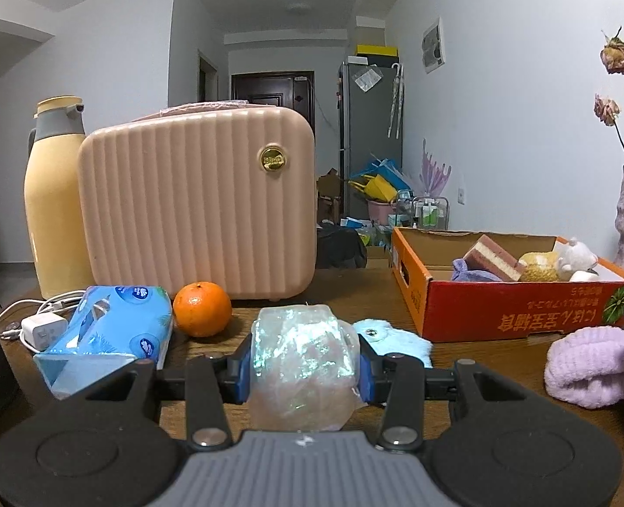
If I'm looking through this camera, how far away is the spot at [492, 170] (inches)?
54.3 in
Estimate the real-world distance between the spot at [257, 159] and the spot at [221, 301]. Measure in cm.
15.5 cm
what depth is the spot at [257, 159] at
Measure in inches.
13.4 in
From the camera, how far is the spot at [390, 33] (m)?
2.774 m
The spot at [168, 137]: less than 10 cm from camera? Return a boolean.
false
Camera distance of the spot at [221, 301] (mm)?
326 mm
